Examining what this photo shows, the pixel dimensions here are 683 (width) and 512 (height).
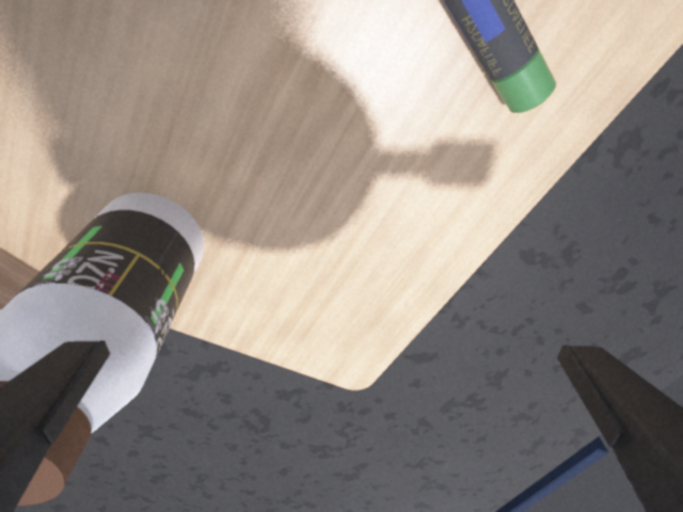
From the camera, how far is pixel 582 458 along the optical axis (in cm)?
98.8

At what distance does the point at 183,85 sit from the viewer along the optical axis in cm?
13.9

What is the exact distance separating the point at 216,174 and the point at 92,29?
0.059 metres

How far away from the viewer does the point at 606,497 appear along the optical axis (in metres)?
2.102

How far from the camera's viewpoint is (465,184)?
16.3cm

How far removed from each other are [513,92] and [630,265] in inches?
4.55

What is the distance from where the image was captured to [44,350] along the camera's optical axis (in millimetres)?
97

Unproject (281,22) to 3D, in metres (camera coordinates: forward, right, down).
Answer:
(0.129, -0.020, -0.075)

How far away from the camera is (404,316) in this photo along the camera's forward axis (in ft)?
0.663

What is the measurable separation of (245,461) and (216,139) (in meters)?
0.221

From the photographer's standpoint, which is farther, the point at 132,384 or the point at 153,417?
the point at 153,417

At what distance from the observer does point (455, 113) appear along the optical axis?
0.482ft

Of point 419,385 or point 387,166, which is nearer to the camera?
point 387,166

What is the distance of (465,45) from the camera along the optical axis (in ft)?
0.442

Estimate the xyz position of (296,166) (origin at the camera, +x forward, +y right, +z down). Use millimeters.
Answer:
(156, -18, -35)

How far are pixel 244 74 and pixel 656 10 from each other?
0.138 meters

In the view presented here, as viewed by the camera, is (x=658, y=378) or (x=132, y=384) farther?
(x=658, y=378)

